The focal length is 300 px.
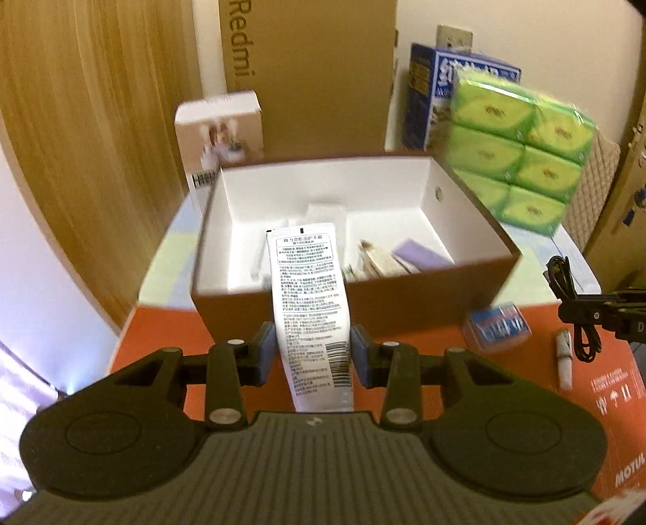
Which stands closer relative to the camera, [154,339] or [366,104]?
[154,339]

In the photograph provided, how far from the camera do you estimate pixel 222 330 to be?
282mm

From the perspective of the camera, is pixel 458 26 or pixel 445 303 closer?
pixel 445 303

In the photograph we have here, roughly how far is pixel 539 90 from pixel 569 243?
395 mm

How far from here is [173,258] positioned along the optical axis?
1.435 ft

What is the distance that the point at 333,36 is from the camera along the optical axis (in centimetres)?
41.0

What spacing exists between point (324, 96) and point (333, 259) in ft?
1.417

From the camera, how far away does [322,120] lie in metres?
0.528

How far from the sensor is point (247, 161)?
419mm

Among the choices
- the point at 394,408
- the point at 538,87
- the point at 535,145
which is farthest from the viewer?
the point at 538,87

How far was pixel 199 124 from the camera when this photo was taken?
0.385m

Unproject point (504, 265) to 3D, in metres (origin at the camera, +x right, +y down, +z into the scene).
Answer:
(0.202, 0.009, 0.276)

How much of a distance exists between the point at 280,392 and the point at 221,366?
0.790 ft

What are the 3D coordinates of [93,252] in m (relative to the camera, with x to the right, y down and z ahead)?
(-0.263, -0.006, 0.289)

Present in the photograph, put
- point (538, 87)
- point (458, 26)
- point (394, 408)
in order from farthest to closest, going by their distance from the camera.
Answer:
point (538, 87), point (458, 26), point (394, 408)

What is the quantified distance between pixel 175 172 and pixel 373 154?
34.8 centimetres

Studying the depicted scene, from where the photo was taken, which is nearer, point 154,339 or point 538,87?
point 154,339

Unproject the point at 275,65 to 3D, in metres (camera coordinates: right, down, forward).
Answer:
(-0.070, -0.343, 0.461)

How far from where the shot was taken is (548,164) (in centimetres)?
37.8

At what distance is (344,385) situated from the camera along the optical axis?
0.471 ft

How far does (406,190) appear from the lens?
0.487 meters

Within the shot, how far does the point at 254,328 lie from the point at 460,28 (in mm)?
694

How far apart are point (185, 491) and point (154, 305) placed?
0.398m
